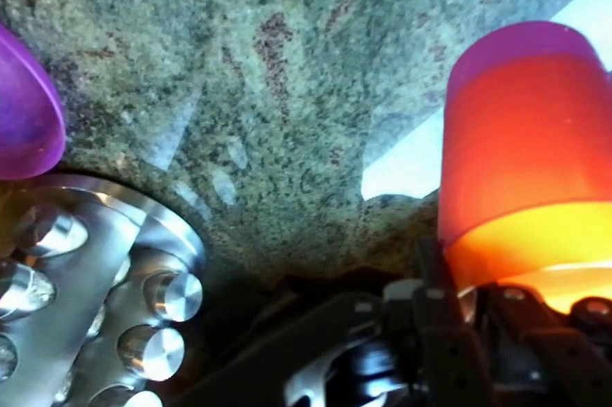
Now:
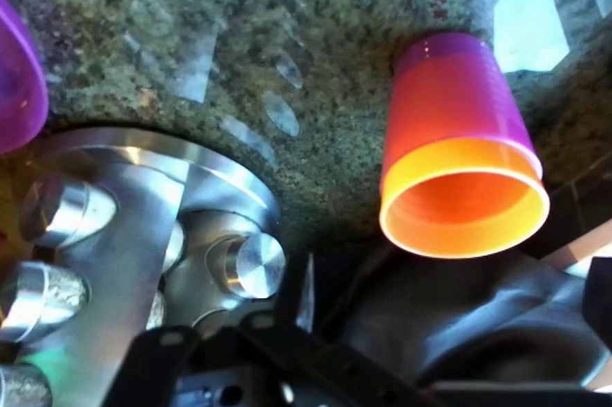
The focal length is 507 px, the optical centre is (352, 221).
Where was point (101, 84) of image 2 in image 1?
[100, 149]
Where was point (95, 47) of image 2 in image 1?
[105, 128]
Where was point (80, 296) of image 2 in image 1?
[50, 295]
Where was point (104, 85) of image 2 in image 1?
[102, 150]
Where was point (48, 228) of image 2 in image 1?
[38, 243]
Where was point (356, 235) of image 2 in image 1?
[262, 288]
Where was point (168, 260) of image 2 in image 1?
[115, 280]
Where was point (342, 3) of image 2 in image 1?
[276, 142]
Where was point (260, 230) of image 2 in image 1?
[188, 270]
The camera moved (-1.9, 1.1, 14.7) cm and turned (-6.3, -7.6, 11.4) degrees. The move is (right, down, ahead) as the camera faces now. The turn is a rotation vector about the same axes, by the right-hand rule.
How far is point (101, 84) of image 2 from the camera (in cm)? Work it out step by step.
Match in image 1: (100, 149)
Lens distortion: small
With the camera's turn undone = (100, 149) rotated by (6.3, 7.6, -11.4) degrees = (161, 140)
Disparity in x = 161 − 101 = 60 px
Pixels from centre = 161 − 352 = -191 px
Depth = (focal length × move right − pixels from centre × move ahead) / disparity = (507 × (-1.9) − (-191) × 14.7) / 60 = (-963.3 − (-2807.7)) / 60 = 1844.4 / 60 = 30.7 cm
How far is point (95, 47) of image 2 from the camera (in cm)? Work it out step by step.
Match in image 1: (105, 128)
Lens distortion: small
With the camera's turn undone = (105, 128) rotated by (6.3, 7.6, -11.4) degrees = (161, 119)
Disparity in y = 119 − 47 = 72 px
Pixels from centre = 119 − 221 = -102 px
Depth = (focal length × move down − pixels from centre × move ahead) / disparity = (507 × 1.1 − (-102) × 14.7) / 72 = (557.7 − (-1499.4)) / 72 = 2057.1 / 72 = 28.6 cm
